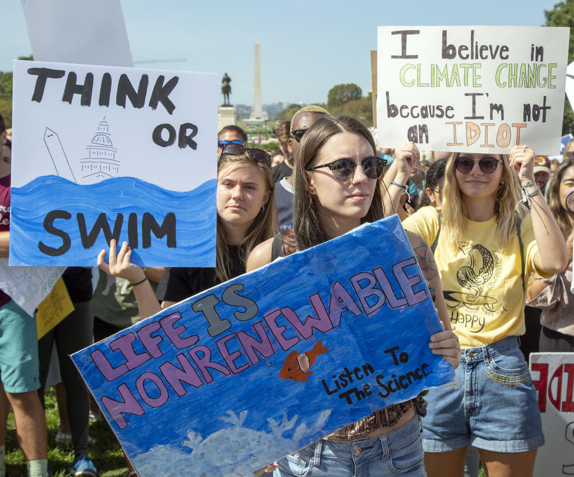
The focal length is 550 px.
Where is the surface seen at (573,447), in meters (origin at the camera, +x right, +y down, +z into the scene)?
(1.46, 1.06, 2.81)

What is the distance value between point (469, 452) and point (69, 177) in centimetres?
229

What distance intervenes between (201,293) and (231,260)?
0.82m

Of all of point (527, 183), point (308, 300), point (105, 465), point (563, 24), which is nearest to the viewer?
point (308, 300)

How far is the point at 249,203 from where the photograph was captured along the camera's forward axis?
2.42 m

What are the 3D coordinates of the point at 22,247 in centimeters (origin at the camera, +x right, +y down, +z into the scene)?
(-95, 3, 198)

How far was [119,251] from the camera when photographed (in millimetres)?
1984

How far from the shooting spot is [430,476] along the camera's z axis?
2381 millimetres

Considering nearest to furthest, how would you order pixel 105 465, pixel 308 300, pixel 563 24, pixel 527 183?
pixel 308 300 → pixel 527 183 → pixel 105 465 → pixel 563 24

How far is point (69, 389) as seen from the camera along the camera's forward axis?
3635 mm

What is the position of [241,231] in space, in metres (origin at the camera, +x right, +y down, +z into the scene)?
(-0.20, -0.03, 2.46)

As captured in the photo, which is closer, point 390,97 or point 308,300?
point 308,300

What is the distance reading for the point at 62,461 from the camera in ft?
12.4

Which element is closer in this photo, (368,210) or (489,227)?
(368,210)

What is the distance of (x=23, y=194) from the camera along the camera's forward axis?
1.97 metres

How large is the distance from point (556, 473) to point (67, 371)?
9.67ft

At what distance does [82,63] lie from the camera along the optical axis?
2.26m

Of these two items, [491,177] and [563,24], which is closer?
[491,177]

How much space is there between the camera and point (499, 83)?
2682 mm

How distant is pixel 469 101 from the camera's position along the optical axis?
2691 millimetres

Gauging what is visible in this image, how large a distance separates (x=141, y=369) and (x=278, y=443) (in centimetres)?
46

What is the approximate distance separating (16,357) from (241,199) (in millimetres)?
1677

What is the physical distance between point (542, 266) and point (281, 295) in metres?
1.31
